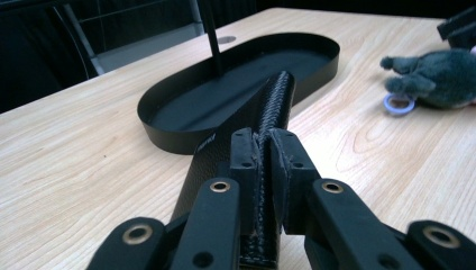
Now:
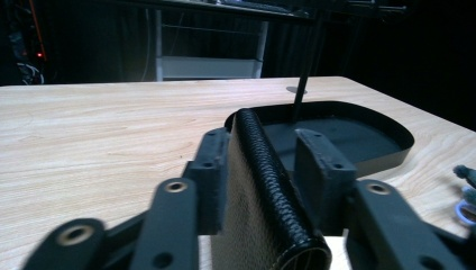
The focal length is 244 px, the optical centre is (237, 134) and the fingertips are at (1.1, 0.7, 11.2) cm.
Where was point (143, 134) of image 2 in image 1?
[62, 148]
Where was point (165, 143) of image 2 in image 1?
[87, 148]
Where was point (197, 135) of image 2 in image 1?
[121, 127]
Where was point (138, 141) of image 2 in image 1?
[57, 157]
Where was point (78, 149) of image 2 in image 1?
out of view
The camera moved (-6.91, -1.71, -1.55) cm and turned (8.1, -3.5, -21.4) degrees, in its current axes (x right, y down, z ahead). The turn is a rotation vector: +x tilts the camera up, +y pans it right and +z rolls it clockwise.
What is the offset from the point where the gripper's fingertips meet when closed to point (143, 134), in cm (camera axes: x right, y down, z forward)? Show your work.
Match in image 1: (62, 148)
Lens distortion: small
Corrected for the turn = (62, 148) rotated by (-8.1, 3.5, 21.4) degrees = (84, 121)
Disparity in x = 84 - 143 = -59 px
Pixels from centre = 84 - 237 = -153 px
Depth = (focal length × move right - pixels from centre × move ahead) / disparity = (244 × (-6.91) - (-153) × (-1.55)) / (-59) = (-1686.04 - 237.15) / (-59) = -1923.19 / (-59) = 32.6 cm
Right of the camera = (x - centre x) × depth / focal length = (143 - 237) × 32.6 / 244 = -12.6 cm
Down from the camera = (y - centre y) × depth / focal length = (134 - 134) × 32.6 / 244 = 0.0 cm
Offset = (right, down, depth) - fingertips = (-12.6, 0.0, 32.6) - (1.1, 0.7, 11.2) = (-13.7, -0.7, 21.4) cm
Would the fingertips close on that exact spot? no
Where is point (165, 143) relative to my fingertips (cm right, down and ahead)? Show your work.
Match in image 1: (87, 148)
Lens distortion: small
Corrected for the turn = (87, 148) rotated by (-8.1, 3.5, 21.4) degrees = (105, 129)
Disparity in x = 105 - 165 = -60 px
Pixels from centre = 105 - 237 = -132 px
Depth = (focal length × move right - pixels from centre × move ahead) / disparity = (244 × (-6.91) - (-132) × (-1.55)) / (-60) = (-1686.04 - 204.6) / (-60) = -1890.64 / (-60) = 31.5 cm
Right of the camera = (x - centre x) × depth / focal length = (165 - 237) × 31.5 / 244 = -9.3 cm
Down from the camera = (y - centre y) × depth / focal length = (143 - 134) × 31.5 / 244 = 1.2 cm
Offset = (right, down, depth) - fingertips = (-9.3, 1.2, 31.5) - (1.1, 0.7, 11.2) = (-10.4, 0.5, 20.3) cm
Would the fingertips close on that exact spot? no
